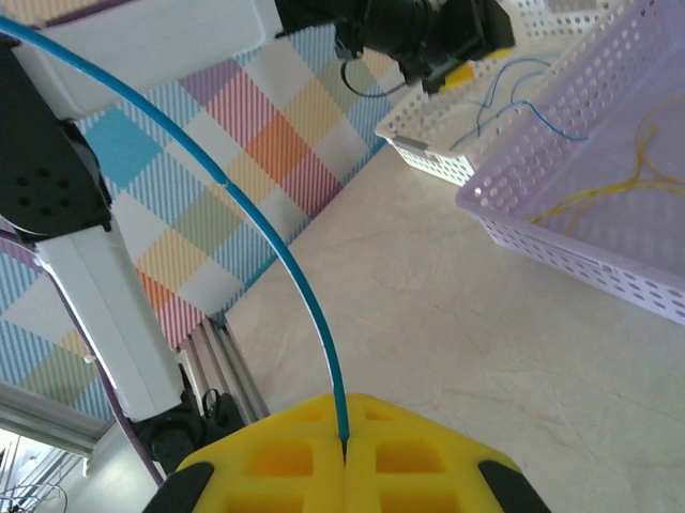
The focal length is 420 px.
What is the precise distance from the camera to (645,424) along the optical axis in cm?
28.8

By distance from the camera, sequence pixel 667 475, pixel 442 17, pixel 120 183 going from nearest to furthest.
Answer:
1. pixel 667 475
2. pixel 442 17
3. pixel 120 183

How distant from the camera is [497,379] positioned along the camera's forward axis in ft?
1.216

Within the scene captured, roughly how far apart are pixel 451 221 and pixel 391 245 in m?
0.087

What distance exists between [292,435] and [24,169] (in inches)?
11.79

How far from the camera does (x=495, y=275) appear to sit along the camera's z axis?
439 mm

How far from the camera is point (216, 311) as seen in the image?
2.547 ft

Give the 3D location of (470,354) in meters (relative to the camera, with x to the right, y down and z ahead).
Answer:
(0.127, 0.092, 0.401)

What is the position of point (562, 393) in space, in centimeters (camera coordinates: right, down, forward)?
(17.9, 10.8, 33.1)

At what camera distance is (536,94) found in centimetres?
44.9

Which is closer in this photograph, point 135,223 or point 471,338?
point 471,338

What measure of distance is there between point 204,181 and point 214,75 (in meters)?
0.163

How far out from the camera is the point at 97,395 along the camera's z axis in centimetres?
72.8

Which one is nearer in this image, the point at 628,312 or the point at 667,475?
the point at 667,475

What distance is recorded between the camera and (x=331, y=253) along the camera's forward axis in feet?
2.122

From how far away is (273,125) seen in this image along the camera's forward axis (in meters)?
0.705

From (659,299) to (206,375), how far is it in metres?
0.583

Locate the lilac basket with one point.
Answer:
(599, 266)
